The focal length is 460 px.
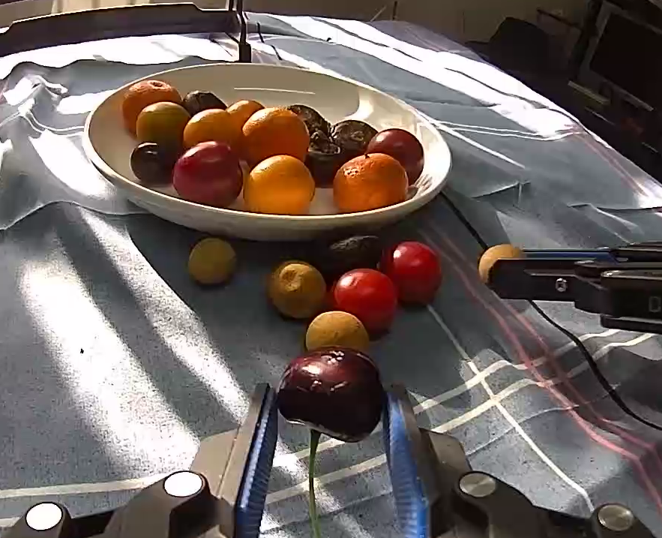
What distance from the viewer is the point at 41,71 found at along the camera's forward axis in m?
0.423

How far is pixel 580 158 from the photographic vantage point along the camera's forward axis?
47.0cm

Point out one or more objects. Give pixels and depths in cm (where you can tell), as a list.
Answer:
- dark cherry [331,402]: 11.3 cm
- white plate [408,122]

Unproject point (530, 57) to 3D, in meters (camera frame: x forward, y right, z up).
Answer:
(1.220, 0.612, 0.655)

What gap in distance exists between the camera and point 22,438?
0.462 ft

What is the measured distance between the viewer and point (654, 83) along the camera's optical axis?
3.932 ft

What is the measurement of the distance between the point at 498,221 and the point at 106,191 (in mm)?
257

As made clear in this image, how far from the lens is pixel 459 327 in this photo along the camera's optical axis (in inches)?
9.03

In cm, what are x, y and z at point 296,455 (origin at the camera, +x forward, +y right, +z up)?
(16.4, -1.3, -7.0)

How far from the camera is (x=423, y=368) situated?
20.6 cm

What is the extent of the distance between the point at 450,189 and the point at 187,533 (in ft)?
0.975

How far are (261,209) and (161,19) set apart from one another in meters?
0.422

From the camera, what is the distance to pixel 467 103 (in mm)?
545

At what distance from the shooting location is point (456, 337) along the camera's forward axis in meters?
0.224

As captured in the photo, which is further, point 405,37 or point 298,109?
point 405,37

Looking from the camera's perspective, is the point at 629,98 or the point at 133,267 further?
the point at 629,98

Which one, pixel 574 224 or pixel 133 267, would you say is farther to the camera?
pixel 574 224

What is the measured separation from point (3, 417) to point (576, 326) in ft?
0.962
